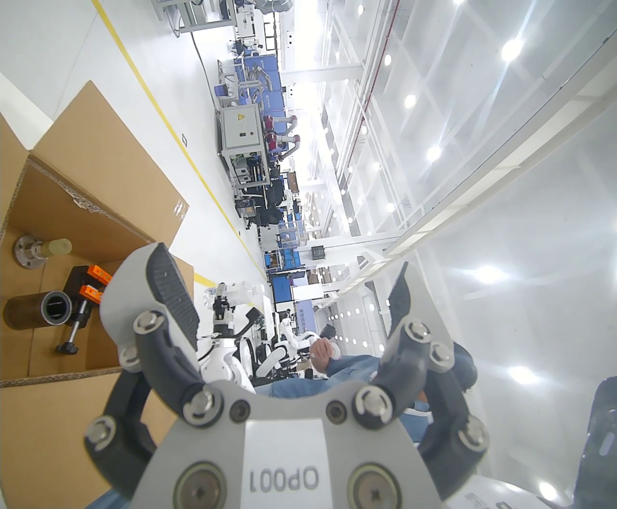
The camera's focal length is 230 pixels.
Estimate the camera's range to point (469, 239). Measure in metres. About 3.16m
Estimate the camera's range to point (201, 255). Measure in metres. About 2.61m
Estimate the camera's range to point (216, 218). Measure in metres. About 3.34m
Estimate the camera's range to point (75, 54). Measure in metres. About 1.15m
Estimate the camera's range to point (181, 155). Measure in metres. About 2.48m
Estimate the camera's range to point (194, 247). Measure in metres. About 2.46m
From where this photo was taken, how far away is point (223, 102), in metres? About 4.31m
